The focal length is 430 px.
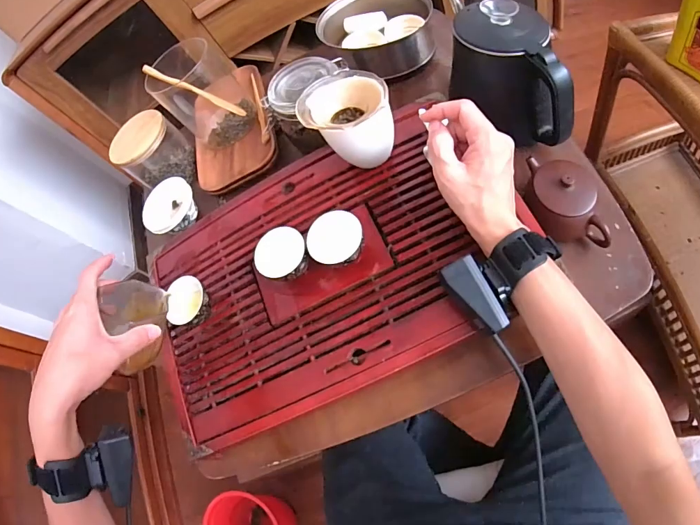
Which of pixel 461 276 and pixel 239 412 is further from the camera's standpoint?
pixel 239 412

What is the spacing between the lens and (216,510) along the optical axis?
870 mm

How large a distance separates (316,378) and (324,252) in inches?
4.72

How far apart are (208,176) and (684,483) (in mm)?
644

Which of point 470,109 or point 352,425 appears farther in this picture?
point 352,425

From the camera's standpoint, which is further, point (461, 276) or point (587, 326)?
point (461, 276)

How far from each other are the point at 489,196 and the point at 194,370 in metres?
0.35

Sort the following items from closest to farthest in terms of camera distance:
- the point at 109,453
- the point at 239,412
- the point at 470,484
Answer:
the point at 109,453 → the point at 239,412 → the point at 470,484

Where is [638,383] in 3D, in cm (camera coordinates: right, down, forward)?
(21.9, 8.0, 26.1)

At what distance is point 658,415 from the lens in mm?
244

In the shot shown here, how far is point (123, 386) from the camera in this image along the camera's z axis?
1126 millimetres

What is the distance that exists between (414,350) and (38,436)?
1.095ft

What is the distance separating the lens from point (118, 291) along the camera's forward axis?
15.43 inches

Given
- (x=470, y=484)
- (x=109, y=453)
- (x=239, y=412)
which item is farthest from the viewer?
(x=470, y=484)

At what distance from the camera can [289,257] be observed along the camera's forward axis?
0.41m

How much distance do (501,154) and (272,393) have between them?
309 mm

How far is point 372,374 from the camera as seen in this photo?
38.4 cm

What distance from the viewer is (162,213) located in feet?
1.85

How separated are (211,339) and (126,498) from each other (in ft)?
0.66

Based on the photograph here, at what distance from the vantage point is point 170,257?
0.52m

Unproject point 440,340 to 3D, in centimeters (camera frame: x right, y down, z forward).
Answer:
(8.2, 6.9, 37.8)

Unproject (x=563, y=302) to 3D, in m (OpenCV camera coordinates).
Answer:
(0.169, 0.026, 0.309)

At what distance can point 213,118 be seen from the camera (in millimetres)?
622
